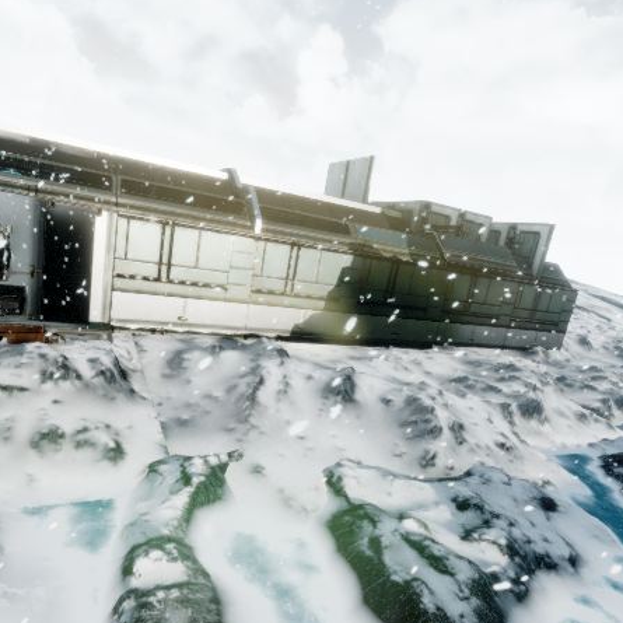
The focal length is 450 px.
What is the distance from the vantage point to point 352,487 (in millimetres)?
6970

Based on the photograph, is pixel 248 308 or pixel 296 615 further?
pixel 248 308

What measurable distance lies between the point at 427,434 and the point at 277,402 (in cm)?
304

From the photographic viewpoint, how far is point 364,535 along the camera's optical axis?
560 centimetres

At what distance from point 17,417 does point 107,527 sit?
7.62ft

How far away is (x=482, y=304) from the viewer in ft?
55.9

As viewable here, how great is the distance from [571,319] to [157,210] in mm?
29203

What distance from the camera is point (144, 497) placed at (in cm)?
575

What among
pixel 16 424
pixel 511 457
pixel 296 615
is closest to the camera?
pixel 296 615

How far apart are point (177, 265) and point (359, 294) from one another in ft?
18.9

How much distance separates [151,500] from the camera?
18.6 feet

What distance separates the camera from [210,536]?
18.2ft

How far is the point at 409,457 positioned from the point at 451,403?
91.3 inches

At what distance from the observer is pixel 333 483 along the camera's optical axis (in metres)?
7.08

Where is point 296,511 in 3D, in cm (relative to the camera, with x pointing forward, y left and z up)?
(621, 23, -288)

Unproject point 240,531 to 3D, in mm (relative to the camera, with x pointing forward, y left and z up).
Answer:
(5761, 974, -2983)

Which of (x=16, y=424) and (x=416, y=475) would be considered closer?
(x=16, y=424)

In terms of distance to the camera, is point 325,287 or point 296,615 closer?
point 296,615

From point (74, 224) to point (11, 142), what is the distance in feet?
10.9

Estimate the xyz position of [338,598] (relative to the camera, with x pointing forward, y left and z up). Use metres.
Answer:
(4.91, -0.30, -3.29)

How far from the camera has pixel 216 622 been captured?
3.95m

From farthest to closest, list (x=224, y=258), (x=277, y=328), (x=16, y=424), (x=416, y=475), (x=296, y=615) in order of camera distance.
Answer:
(x=277, y=328) > (x=224, y=258) > (x=416, y=475) > (x=16, y=424) > (x=296, y=615)

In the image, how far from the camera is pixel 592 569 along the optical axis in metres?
6.41
